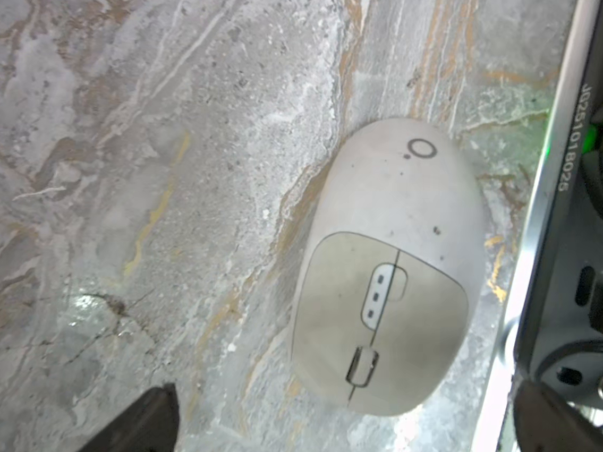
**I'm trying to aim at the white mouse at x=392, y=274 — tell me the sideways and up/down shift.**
right: 14 mm / up: 16 mm

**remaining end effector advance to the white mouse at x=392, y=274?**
28 mm

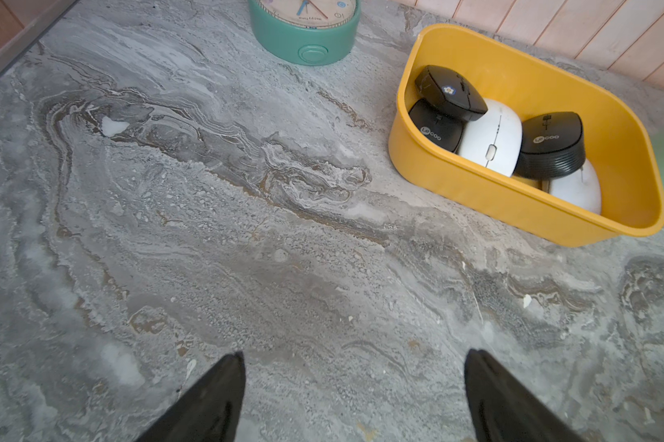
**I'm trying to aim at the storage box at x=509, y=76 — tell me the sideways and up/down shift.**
right: 168 mm / up: 72 mm

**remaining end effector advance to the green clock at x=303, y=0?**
303 mm

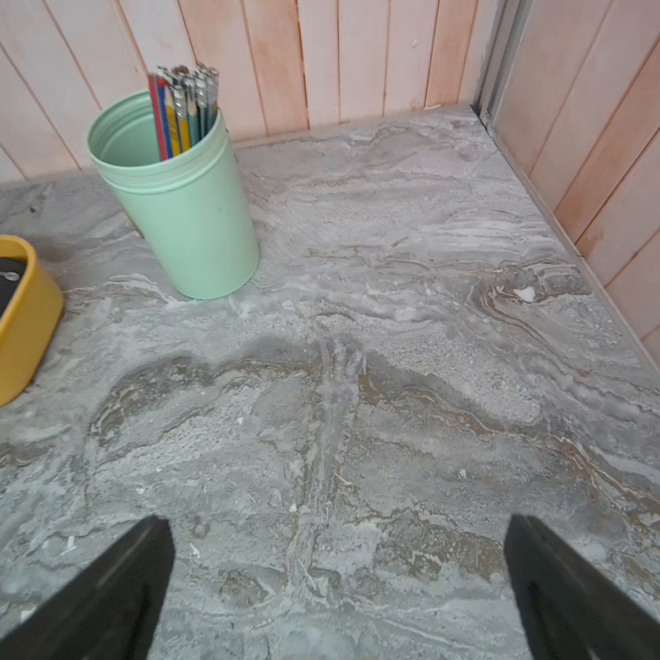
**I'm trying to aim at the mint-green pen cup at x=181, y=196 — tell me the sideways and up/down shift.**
left: 136 mm / up: 40 mm

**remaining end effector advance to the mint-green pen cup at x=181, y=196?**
256 mm

